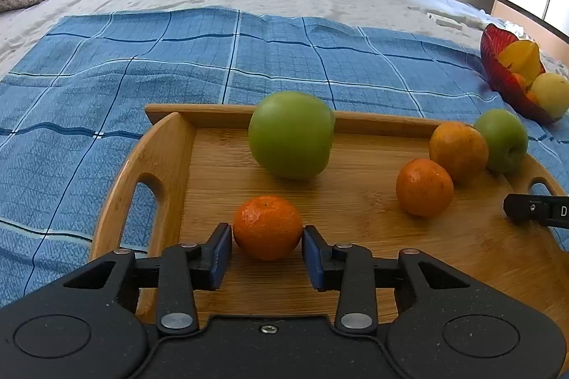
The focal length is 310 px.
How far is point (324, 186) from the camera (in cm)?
20.8
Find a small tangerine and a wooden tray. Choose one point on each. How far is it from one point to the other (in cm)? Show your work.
Small tangerine: at (268, 228), depth ≈ 14.7 cm
Wooden tray: at (352, 203), depth ≈ 19.8 cm
Gap across the image ≈ 5.6 cm
Depth gap = 19.8 - 14.7 = 5.1 cm
Total distance = √(gap across the image² + depth gap²) = √(5.6² + 5.1²) = 7.6 cm
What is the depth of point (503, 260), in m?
0.167
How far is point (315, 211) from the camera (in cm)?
19.1
